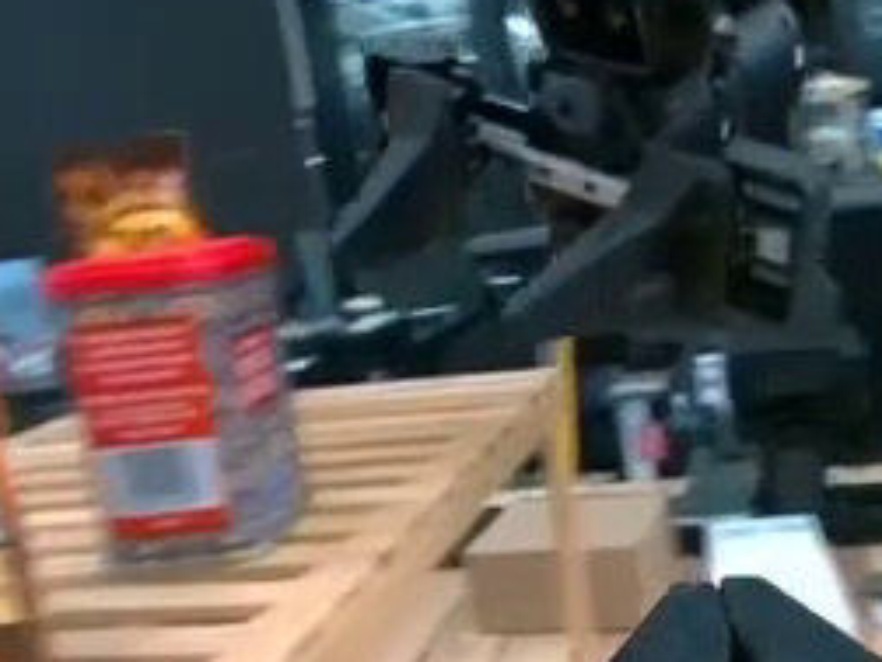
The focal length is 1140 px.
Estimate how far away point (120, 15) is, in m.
3.349
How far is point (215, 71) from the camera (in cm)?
335.9
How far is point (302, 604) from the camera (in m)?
0.265
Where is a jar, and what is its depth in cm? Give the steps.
Pixel: (176, 373)
Edge pixels: (157, 248), (205, 556)
Apparent span = √((205 - 157)² + (556 - 248)²) = 312 px
True span ≈ 7.9 cm
Depth = focal length × true span / apparent span = 1140 × 7.9 / 312 = 28.9 cm
